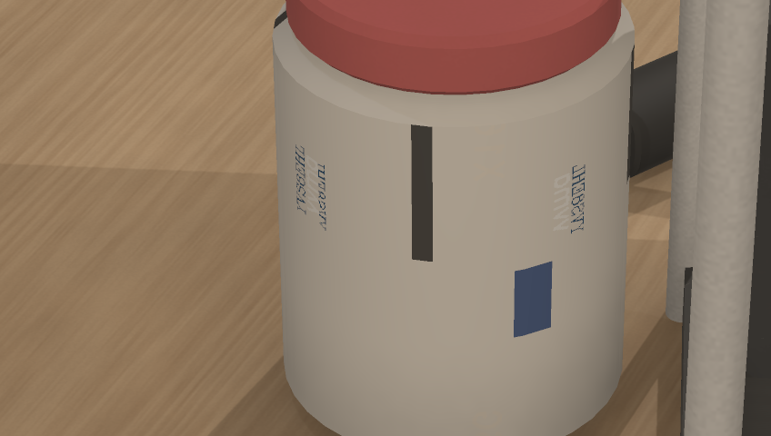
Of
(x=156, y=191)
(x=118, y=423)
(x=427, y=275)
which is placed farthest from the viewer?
(x=156, y=191)

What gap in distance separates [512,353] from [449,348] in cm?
1.5

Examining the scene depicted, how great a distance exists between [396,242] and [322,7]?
0.185 ft

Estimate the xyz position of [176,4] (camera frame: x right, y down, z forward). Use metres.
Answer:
(-0.062, -0.063, 0.948)

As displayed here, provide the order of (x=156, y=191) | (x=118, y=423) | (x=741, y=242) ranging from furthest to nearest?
(x=156, y=191) → (x=118, y=423) → (x=741, y=242)

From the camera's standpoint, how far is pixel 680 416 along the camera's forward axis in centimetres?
77.7

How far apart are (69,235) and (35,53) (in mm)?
97

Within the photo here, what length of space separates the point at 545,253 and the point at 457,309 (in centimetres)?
2.4

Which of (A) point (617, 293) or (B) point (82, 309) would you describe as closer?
(A) point (617, 293)

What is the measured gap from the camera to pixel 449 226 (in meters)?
0.717

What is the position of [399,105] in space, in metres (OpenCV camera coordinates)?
(0.003, -0.025, 0.704)

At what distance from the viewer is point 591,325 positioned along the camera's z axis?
0.750m

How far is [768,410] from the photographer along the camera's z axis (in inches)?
18.65

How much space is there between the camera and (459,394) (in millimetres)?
743

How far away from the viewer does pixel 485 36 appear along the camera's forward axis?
2.282ft

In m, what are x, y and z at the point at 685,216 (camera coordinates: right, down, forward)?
(0.074, 0.000, 0.792)

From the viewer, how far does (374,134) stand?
708mm

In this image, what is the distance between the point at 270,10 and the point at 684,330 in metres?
0.217

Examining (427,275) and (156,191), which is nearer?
(427,275)

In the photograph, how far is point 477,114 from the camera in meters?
0.703

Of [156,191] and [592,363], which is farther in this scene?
[156,191]

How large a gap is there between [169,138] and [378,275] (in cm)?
17.1

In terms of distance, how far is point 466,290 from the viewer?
0.726 metres
